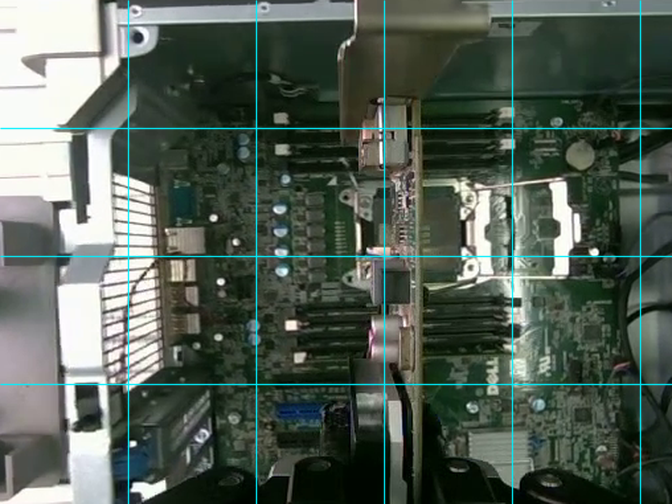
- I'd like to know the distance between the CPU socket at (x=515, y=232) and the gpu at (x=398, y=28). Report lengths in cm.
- about 27.9 cm
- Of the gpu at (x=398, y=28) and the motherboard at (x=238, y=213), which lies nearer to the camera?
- the gpu
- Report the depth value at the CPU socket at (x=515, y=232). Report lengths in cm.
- about 35.0 cm
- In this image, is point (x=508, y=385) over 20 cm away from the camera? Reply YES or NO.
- YES
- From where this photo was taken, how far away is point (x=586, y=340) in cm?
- about 35.3 cm
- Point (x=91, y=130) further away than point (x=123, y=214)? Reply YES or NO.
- NO
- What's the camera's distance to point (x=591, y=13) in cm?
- about 20.7 cm
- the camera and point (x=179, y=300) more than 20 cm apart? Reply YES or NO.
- YES
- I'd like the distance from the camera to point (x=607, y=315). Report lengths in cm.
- about 35.3 cm
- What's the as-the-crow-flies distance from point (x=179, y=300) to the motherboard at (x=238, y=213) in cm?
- about 7.0 cm
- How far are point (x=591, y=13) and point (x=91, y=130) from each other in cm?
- about 20.9 cm
